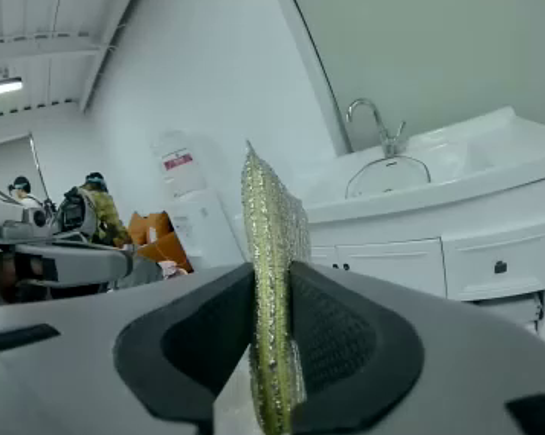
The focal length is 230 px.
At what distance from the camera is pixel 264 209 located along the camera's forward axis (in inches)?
4.52

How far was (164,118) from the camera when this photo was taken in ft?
6.02

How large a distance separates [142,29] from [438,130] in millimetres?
2494

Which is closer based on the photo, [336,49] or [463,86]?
[463,86]

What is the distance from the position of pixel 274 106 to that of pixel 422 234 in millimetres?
960

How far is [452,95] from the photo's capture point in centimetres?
76.6

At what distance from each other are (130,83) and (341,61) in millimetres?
2287

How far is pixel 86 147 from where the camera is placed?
3.40 meters

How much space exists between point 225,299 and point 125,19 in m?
3.00

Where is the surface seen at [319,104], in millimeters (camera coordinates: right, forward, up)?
(234, 1004, 535)

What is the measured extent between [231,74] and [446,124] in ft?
3.99

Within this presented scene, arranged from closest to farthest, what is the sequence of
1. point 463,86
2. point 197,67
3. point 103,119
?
point 463,86 → point 197,67 → point 103,119

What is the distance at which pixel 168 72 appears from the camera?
1541 millimetres

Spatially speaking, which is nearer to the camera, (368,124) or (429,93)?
(429,93)

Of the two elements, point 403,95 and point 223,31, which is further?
point 223,31

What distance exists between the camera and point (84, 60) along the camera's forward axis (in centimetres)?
214.0

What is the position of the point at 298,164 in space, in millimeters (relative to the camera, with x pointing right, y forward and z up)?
(142, 1224, 285)

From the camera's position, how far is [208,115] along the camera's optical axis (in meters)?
1.47

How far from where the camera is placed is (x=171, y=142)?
1.55 meters

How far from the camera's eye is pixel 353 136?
111.7cm

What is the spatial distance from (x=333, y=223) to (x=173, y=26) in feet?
6.04

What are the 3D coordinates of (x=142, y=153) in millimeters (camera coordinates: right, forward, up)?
(-1501, 2377, 670)

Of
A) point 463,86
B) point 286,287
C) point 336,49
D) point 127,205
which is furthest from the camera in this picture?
point 127,205
